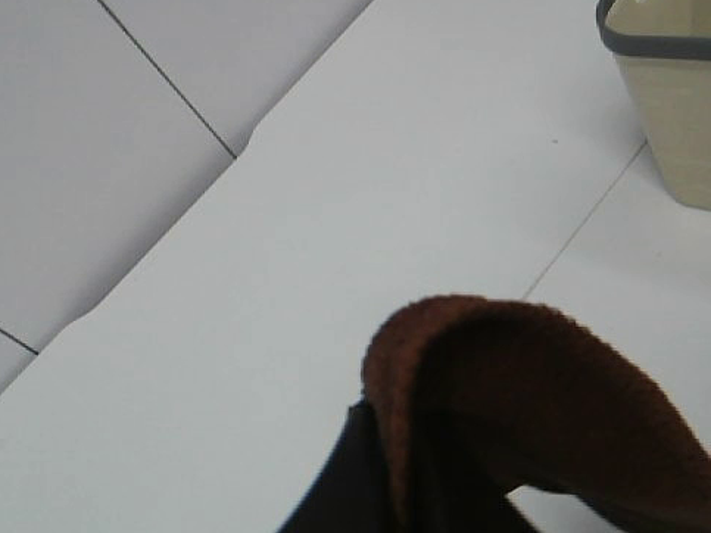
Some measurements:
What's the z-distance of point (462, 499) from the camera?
0.086 m
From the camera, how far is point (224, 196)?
1.085 m
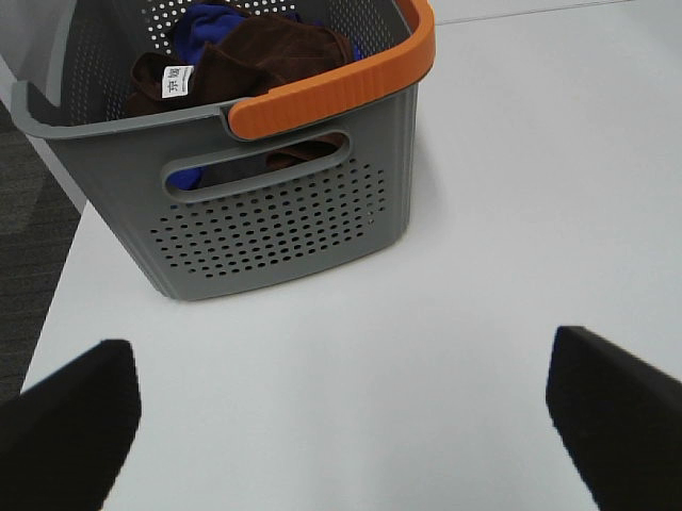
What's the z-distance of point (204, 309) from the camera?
0.437 m
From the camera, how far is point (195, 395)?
0.387 m
